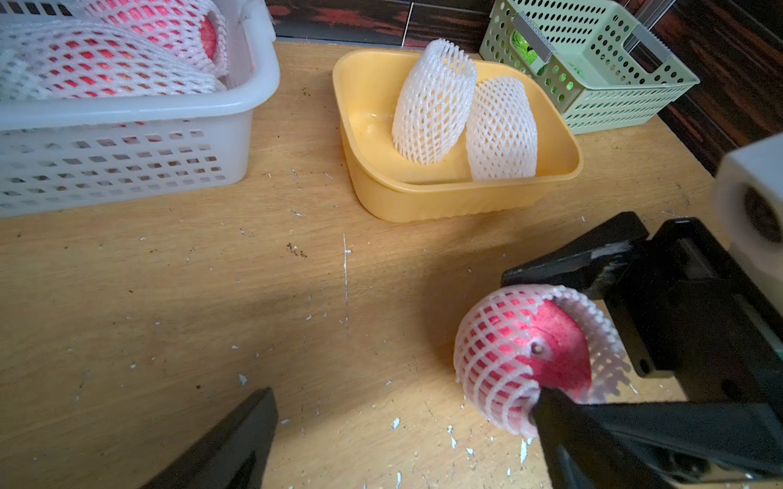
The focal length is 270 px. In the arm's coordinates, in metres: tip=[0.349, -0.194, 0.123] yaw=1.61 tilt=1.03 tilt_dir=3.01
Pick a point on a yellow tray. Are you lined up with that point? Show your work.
Yellow tray: at (406, 190)
Spot straight below the gripper: (355, 412)
Error right in the image ≈ 0.017 m
Error up in the image ≈ 0.133 m
Image right, in the arm's axes = (cos(yaw), sin(yaw)) = (cos(1.61), sin(1.61)) = (-0.039, 0.999)
Image up, in the arm's axes = (-sin(yaw), cos(yaw)) = (-0.999, -0.039)
Move = error right × image right + error up × image up = 0.017 × (-0.039, 0.999) + 0.133 × (-0.999, -0.039) = (-0.134, 0.012) m
Goal = tip + move = (0.349, -0.194) + (-0.134, 0.012) = (0.215, -0.182) m
Distance to move = √((-0.134)² + 0.012²) = 0.135 m
Lined up (within 0.02 m)? 0.135 ≥ 0.02, so no
